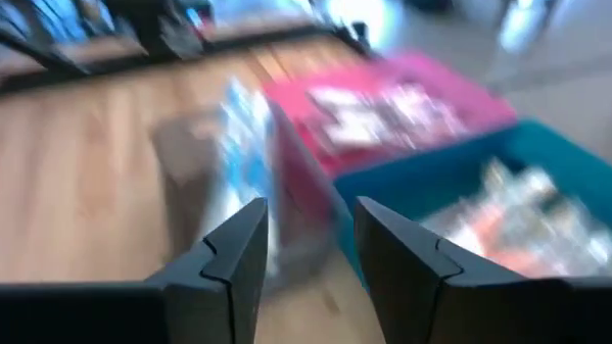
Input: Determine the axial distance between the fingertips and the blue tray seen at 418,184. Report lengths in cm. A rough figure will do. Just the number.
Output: 23
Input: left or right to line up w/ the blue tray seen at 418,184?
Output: right
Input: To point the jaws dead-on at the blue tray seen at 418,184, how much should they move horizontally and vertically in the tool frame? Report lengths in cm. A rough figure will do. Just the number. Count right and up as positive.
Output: [13, -10]
